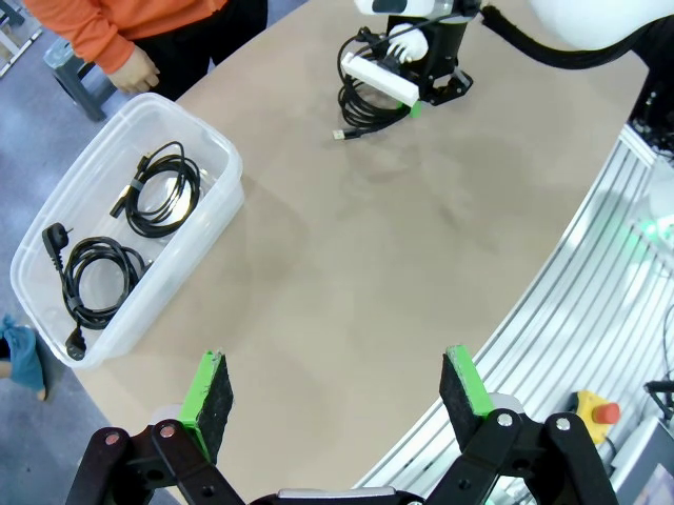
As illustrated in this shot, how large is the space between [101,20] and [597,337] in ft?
3.595

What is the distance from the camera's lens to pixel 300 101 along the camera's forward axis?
21.70 inches

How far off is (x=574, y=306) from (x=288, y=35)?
27.94 inches

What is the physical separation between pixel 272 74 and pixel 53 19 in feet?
1.423

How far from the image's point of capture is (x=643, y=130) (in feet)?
3.955

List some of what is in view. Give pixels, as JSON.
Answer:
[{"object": "clear bin", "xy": [216, 216]}]

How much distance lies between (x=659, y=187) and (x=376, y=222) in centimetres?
69.9

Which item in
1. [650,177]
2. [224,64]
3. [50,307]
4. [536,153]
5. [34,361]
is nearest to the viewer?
[50,307]

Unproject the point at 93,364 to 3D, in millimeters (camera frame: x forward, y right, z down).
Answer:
(363, -276, 120)

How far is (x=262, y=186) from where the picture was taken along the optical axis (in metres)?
0.520

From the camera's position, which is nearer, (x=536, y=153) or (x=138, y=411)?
(x=138, y=411)

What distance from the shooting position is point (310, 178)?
52.0 centimetres

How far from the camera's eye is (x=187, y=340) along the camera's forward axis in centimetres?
47.5

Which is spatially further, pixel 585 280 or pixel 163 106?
pixel 585 280

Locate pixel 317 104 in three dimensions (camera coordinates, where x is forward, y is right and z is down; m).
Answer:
(0.548, -0.028, -0.235)

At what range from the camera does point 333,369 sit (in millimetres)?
462

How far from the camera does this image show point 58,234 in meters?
0.409

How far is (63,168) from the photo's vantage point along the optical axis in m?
1.575
